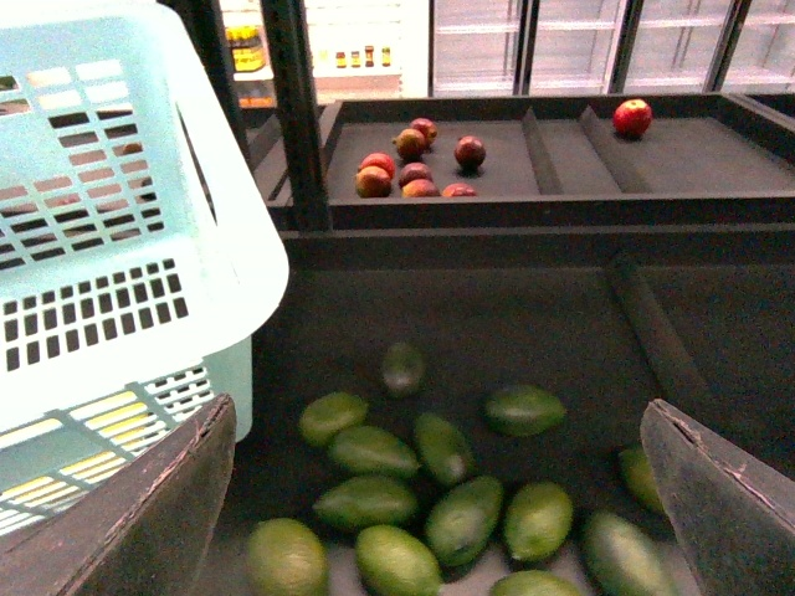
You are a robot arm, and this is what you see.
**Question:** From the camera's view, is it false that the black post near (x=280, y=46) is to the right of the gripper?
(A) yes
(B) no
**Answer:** A

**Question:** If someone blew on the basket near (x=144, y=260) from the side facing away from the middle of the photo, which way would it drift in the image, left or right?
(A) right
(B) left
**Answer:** A

